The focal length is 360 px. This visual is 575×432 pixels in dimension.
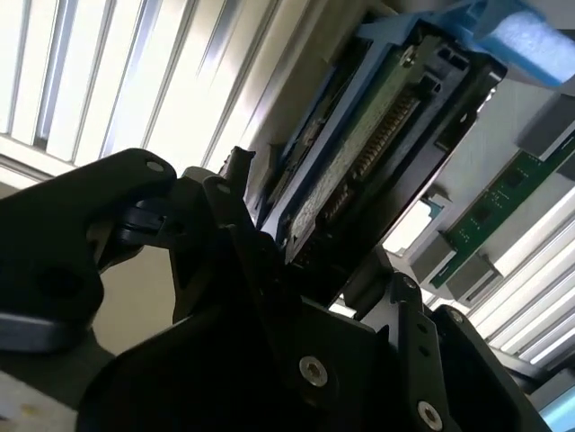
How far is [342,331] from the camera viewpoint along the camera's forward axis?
90mm

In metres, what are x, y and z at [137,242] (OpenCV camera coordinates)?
(-0.040, 0.008, 0.095)

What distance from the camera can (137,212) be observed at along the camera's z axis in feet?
0.30

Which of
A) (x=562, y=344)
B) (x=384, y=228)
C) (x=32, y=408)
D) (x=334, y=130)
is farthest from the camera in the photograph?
(x=562, y=344)

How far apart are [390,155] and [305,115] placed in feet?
0.40

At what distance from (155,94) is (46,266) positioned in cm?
18.1

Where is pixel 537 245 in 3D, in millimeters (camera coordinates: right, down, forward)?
(193, 24, 270)

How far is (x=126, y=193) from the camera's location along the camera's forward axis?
8.7cm

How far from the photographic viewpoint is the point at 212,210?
10.0cm

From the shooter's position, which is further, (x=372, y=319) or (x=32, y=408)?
(x=372, y=319)

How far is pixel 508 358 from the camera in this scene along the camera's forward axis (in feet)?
1.10

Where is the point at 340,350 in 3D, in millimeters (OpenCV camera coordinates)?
(13, 32, 84)

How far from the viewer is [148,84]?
8.47 inches

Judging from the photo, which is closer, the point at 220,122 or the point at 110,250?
the point at 110,250

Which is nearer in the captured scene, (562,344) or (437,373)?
(437,373)

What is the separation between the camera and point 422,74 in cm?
8.8

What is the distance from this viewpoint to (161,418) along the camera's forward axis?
0.180ft

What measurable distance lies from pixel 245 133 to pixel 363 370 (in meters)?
0.18

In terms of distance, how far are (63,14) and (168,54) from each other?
6.0 centimetres

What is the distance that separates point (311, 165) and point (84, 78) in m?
0.17

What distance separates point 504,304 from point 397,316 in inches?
10.31

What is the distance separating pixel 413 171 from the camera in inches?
3.74

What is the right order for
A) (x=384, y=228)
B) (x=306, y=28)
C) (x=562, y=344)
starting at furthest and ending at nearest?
(x=562, y=344) > (x=306, y=28) > (x=384, y=228)
